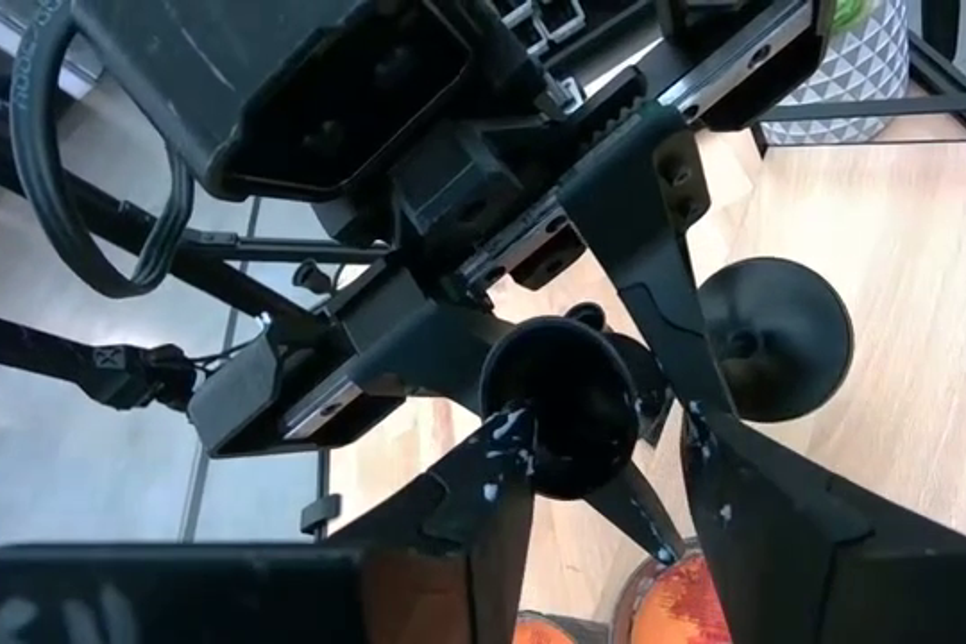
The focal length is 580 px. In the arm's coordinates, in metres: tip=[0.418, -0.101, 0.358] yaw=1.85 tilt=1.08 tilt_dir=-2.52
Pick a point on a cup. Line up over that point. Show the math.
Cup: at (555, 403)
Going straight down, the gripper lands at: (817, 603)
Offset right in the picture ≈ -0.007 m
Offset up in the picture ≈ 0.003 m
Picture right, in the arm's axes = (cos(yaw), sin(yaw)) = (cos(1.85), sin(1.85)) = (-0.276, 0.961)
Picture up, in the arm's axes = (-sin(yaw), cos(yaw)) = (-0.961, -0.276)
Move = offset right × picture right + offset up × picture up = -0.007 × (-0.276, 0.961) + 0.003 × (-0.961, -0.276) = (-0.001, -0.008) m
New position = tip + move = (0.418, -0.101) + (-0.001, -0.008) = (0.417, -0.109) m
Length of the move = √((-0.001)² + (-0.008)²) = 0.008 m
Lined up before the move (within 0.02 m)? 0.008 < 0.02, so yes
